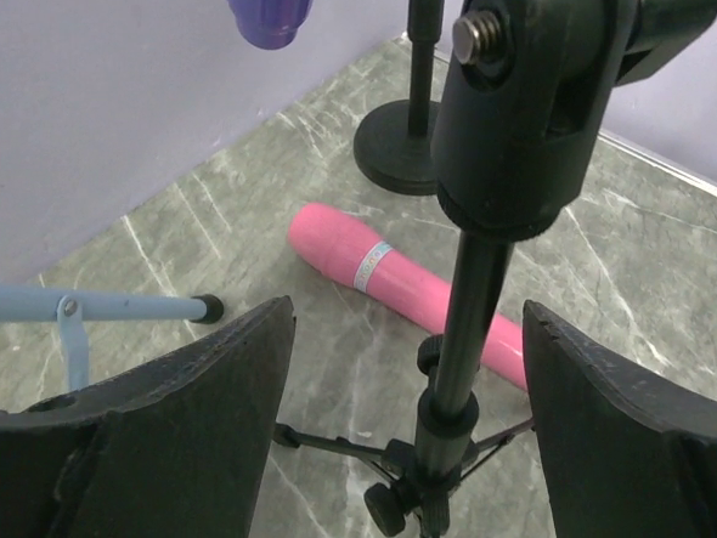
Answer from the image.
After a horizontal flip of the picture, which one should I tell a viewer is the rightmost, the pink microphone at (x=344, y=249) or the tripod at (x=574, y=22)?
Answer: The pink microphone
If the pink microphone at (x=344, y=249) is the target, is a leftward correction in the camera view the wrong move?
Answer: No
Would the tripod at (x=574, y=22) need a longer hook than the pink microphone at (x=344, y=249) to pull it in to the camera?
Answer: No
